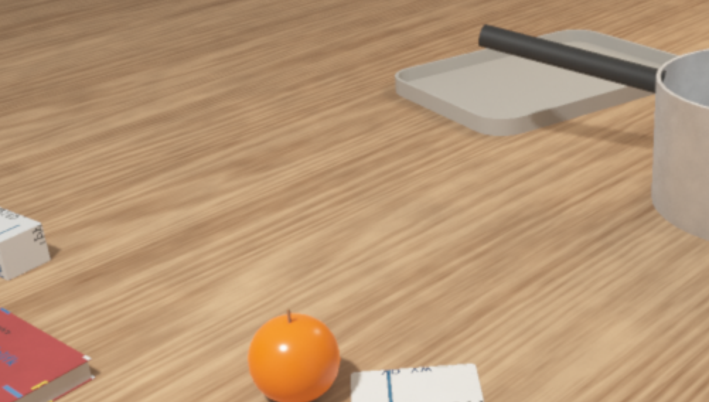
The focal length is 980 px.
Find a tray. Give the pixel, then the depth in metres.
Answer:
(522,85), 1.192 metres

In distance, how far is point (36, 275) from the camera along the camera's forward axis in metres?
0.839

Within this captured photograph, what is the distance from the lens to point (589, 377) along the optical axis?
2.125ft

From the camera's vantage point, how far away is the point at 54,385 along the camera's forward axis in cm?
66.8

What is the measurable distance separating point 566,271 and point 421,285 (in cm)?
11.8

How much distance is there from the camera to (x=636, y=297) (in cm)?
73.4

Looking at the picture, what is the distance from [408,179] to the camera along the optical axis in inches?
38.08

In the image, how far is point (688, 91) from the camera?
0.908m

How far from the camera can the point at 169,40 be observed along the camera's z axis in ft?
4.948

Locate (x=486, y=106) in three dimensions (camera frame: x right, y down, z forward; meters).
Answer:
(0.153, -0.109, 1.132)

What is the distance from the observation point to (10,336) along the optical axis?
71.9 centimetres

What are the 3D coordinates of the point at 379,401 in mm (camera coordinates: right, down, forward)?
(17, 132, 640)
